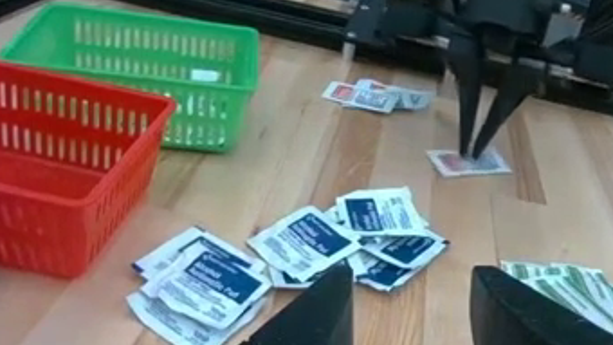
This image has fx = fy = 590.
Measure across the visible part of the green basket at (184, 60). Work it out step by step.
Actual size ≈ 15.0 cm
Opposite edges: (3, 58), (251, 93)
Size in the image = √((251 - 3)² + (93 - 58)²) = 250 px
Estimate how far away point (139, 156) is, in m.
0.31
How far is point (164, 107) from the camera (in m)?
0.34
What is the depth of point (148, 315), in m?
0.28
